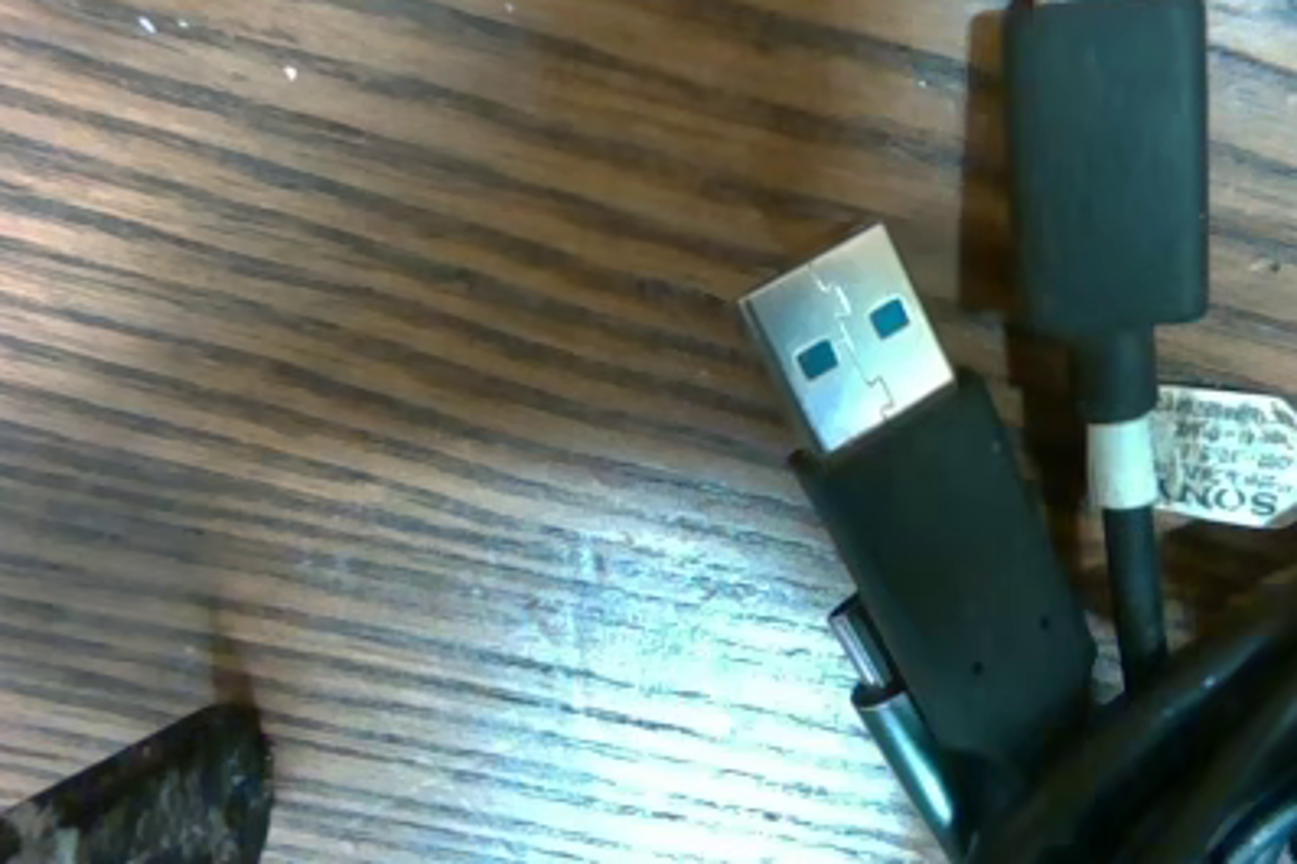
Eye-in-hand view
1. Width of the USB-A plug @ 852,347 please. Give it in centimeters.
1.4 cm
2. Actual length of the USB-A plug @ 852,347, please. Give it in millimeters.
42 mm
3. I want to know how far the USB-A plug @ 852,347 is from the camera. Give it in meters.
0.076 m
